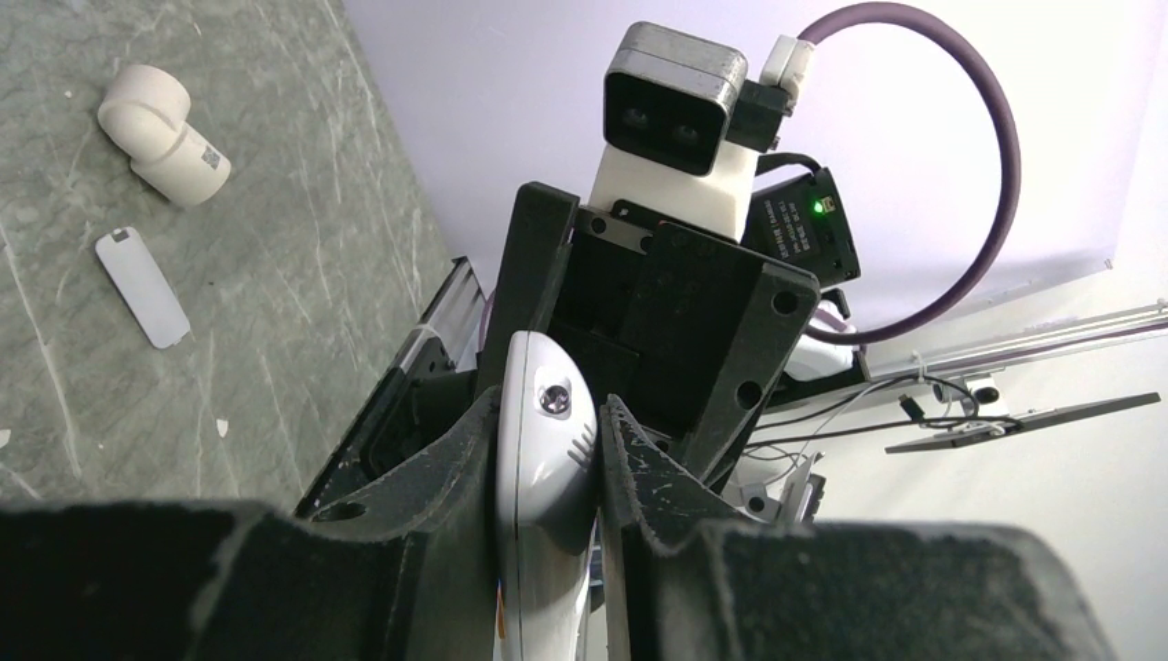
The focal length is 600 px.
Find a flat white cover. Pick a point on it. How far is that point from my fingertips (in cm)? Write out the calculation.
Where the fingertips would meet: pixel (558, 404), depth: about 14.9 cm
Flat white cover: pixel (142, 285), depth: about 29.8 cm
Ahead = object depth - fingertip depth = 29.8 - 14.9 = 14.9 cm
Right of the fingertips: about -21.7 cm
Down from the fingertips: about -4.2 cm
Distance = sqrt(ahead^2 + right^2 + down^2) = sqrt(14.9^2 + (-21.7)^2 + (-4.2)^2) = 26.7 cm
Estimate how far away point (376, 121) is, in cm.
62.1
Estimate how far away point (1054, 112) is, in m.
0.696
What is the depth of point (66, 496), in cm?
24.4
